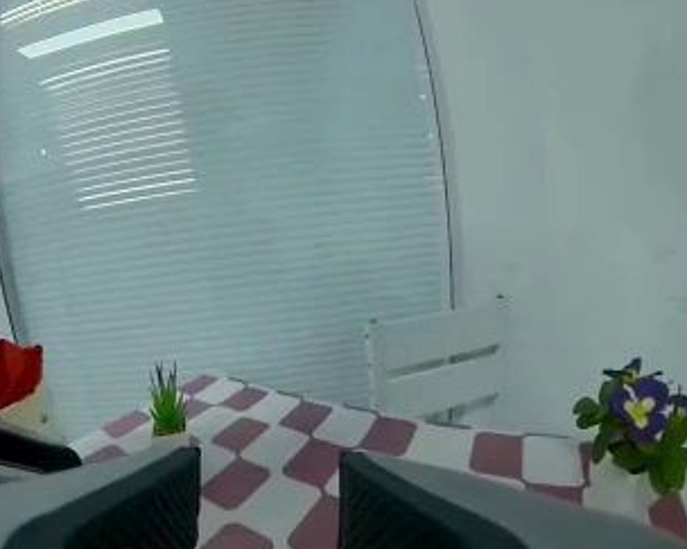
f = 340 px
The point at (44, 335) sits 0.625 m from the camera.
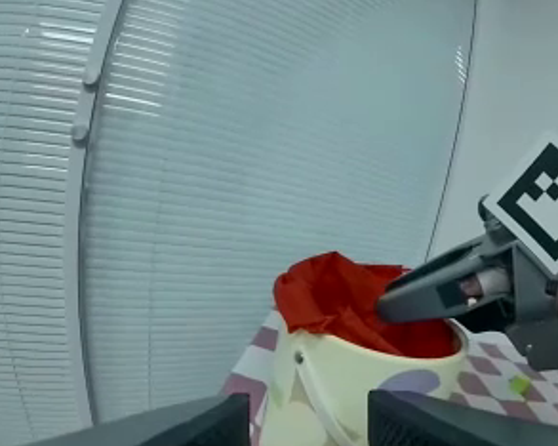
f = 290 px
The point at (408, 300) sits 0.201 m from the camera.
